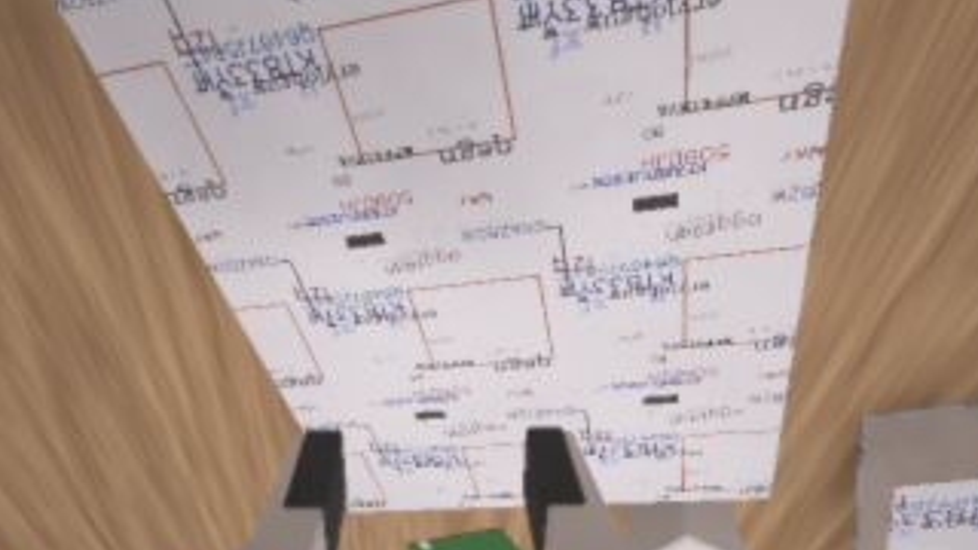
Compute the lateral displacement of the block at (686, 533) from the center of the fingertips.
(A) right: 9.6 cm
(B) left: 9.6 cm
A

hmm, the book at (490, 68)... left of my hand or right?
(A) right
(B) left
A

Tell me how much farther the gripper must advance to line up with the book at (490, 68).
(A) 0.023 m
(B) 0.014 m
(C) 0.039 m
C

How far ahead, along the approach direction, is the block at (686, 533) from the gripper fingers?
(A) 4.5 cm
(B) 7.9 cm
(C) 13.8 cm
B

